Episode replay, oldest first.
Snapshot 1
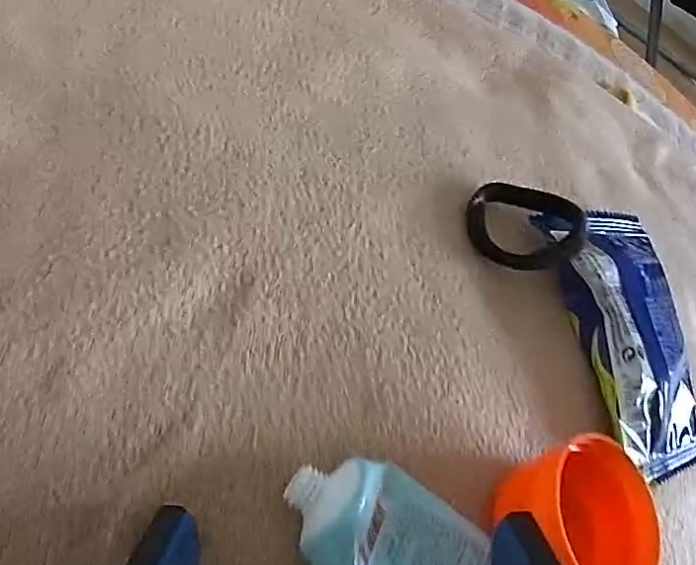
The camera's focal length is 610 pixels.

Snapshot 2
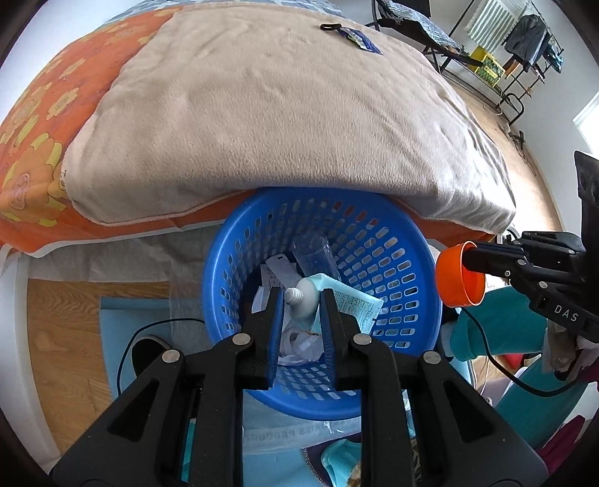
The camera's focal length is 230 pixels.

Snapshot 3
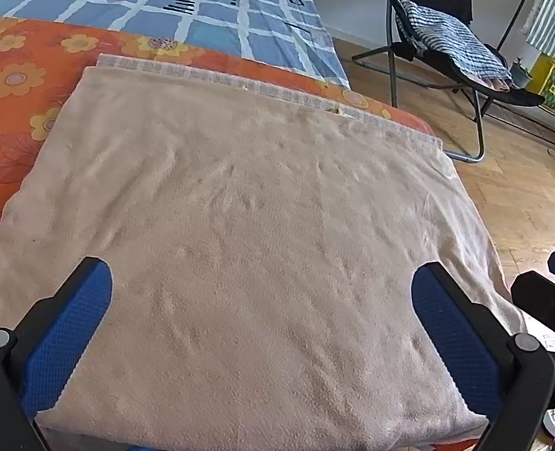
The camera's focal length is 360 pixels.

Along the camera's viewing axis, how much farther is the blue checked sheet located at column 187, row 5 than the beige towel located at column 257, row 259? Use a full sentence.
The blue checked sheet located at column 187, row 5 sits 44.9 cm further back.
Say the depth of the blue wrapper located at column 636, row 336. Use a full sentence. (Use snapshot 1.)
The blue wrapper located at column 636, row 336 sits about 18.4 cm away.
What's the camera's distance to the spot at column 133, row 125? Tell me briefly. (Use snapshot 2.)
14.9 cm or so.
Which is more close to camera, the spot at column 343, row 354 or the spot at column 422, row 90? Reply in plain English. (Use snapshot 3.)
The spot at column 343, row 354, by the look of it.
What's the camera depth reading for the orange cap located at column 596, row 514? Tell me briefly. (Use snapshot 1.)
It's about 15.1 cm away.
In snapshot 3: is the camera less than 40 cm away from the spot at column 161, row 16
No
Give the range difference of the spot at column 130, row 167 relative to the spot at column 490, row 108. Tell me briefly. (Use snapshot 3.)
I'd say -149.6 cm.
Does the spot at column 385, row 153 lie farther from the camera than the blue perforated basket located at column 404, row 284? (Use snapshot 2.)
No
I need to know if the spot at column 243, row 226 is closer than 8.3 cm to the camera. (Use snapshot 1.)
No
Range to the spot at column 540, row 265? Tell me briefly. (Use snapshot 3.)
Roughly 110.1 cm from the viewpoint.
